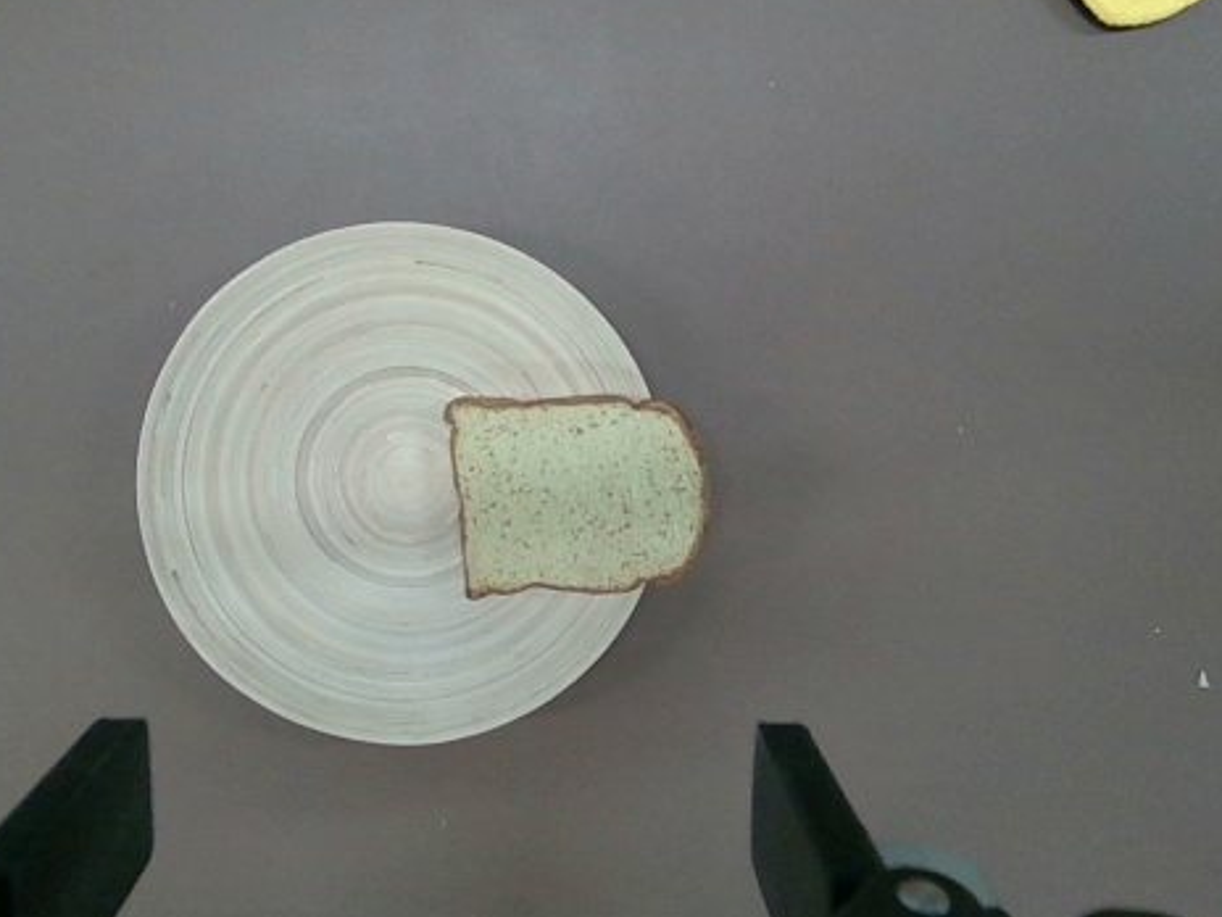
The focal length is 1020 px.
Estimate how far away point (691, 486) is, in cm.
55.0
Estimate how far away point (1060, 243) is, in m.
0.605
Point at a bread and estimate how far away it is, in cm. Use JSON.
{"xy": [580, 491], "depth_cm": 56.6}
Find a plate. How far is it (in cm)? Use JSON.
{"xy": [298, 523], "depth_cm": 60.2}
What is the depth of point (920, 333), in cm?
61.0
